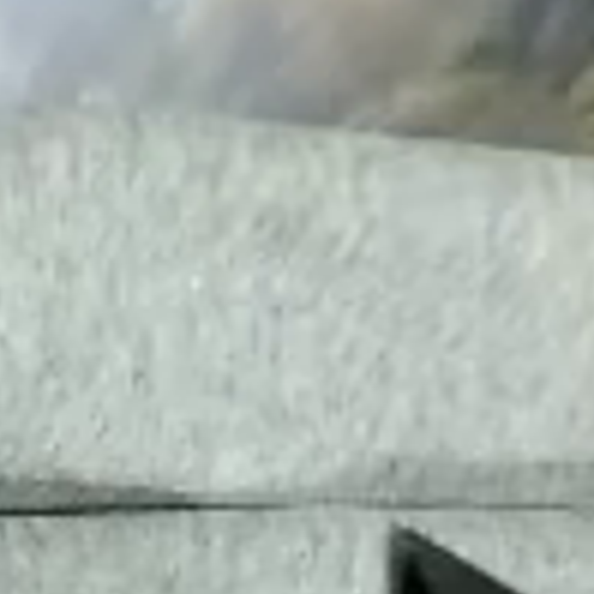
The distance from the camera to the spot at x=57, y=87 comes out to 185 mm.
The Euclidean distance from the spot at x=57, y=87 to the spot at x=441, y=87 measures 61 mm.
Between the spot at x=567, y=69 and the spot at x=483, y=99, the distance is 16 mm.
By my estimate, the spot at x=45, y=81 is 184 mm from the camera.
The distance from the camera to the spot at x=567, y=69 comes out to 228 mm.
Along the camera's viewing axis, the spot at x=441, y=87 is 217 mm out.
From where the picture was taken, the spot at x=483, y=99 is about 222 mm away.
